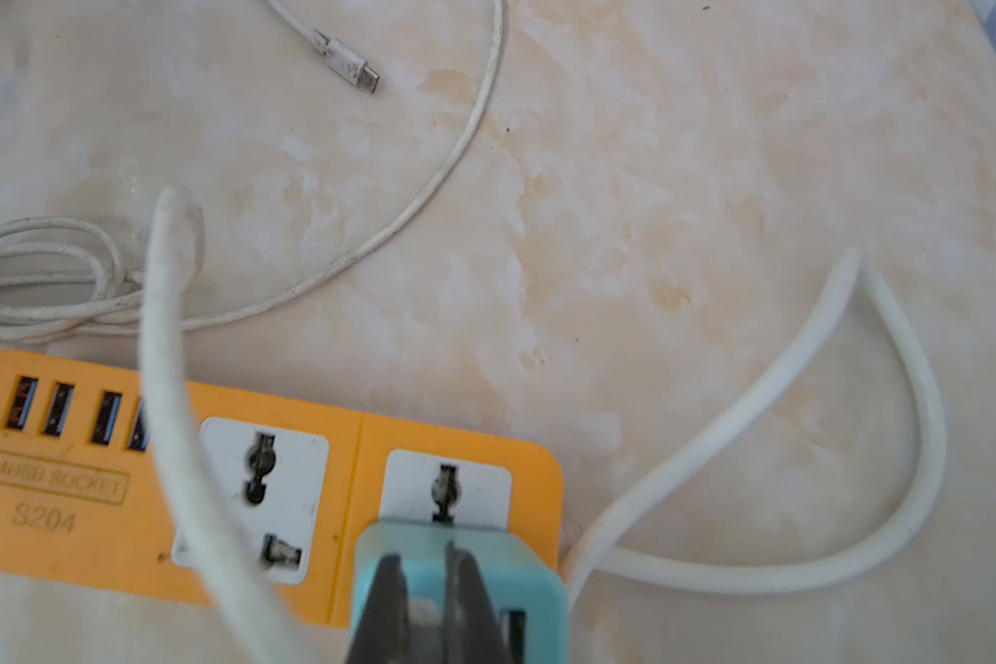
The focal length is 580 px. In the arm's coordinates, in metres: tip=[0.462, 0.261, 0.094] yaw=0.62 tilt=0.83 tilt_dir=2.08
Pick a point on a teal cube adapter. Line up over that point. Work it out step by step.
Teal cube adapter: at (524, 586)
Going straight down, the gripper lands at: (418, 586)
Gap right in the image ≈ 0.020 m
Gap up in the image ≈ -0.001 m
Image right, in the arm's axes = (cos(yaw), sin(yaw)) = (cos(0.62), sin(0.62)) = (0.814, 0.581)
Image up, in the arm's axes = (-sin(yaw), cos(yaw)) = (-0.581, 0.814)
Move = gap right × image right + gap up × image up = 0.020 × (0.814, 0.581) + (-0.001) × (-0.581, 0.814) = (0.017, 0.011) m
Goal = tip + move = (0.462, 0.261) + (0.017, 0.011) = (0.479, 0.272) m
Length of the move = √(0.017² + 0.011²) = 0.02025 m
Lined up to begin with (within 0.02 m)? 0.02025 ≥ 0.02, so no
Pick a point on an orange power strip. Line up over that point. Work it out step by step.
Orange power strip: at (46, 496)
Going straight down, the gripper lands at: (418, 586)
Gap right in the image ≈ -0.085 m
Gap up in the image ≈ 0.013 m
Image right, in the arm's axes = (cos(yaw), sin(yaw)) = (cos(0.62), sin(0.62)) = (0.814, 0.581)
Image up, in the arm's axes = (-sin(yaw), cos(yaw)) = (-0.581, 0.814)
Move = gap right × image right + gap up × image up = -0.085 × (0.814, 0.581) + 0.013 × (-0.581, 0.814) = (-0.077, -0.039) m
Goal = tip + move = (0.462, 0.261) + (-0.077, -0.039) = (0.385, 0.222) m
Length of the move = √((-0.077)² + (-0.039)²) = 0.086 m
Lined up to begin with (within 0.02 m)? 0.086 ≥ 0.02, so no
